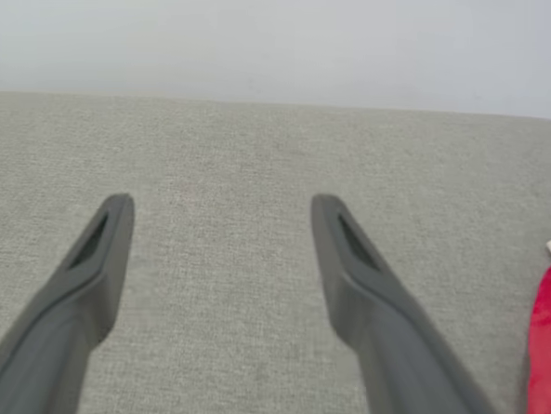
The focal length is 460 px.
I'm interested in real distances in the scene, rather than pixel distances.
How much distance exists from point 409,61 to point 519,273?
37.7 cm

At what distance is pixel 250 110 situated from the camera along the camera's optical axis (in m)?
0.441

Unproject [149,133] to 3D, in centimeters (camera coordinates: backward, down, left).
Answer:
(-38.0, -6.3, 10.8)

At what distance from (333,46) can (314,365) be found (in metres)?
0.452

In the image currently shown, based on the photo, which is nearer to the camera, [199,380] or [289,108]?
[199,380]

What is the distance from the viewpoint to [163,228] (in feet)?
0.933

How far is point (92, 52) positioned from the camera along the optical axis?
1.922 feet

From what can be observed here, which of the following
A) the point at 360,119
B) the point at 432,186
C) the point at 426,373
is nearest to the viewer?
the point at 426,373

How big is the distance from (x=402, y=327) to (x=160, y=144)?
1.036ft

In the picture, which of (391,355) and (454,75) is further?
(454,75)

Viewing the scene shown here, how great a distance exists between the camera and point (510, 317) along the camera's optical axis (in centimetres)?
26.0

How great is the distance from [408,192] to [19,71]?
1.847ft

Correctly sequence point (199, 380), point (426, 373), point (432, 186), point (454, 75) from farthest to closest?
point (454, 75) > point (432, 186) > point (199, 380) > point (426, 373)

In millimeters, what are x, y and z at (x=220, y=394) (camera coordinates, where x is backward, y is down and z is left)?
(-210, 85, 25)

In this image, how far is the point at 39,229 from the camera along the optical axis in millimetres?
274

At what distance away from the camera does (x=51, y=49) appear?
23.02 inches

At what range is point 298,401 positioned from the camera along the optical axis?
0.695 feet

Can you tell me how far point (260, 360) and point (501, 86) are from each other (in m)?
0.531

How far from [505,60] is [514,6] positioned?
0.065 metres

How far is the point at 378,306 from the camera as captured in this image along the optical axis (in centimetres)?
8.2

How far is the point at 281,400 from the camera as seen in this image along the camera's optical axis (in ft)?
0.694

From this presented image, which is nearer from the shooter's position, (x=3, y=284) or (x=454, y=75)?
(x=3, y=284)

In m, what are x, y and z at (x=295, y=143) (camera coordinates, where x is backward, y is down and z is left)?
(-0.382, -0.053, -0.016)
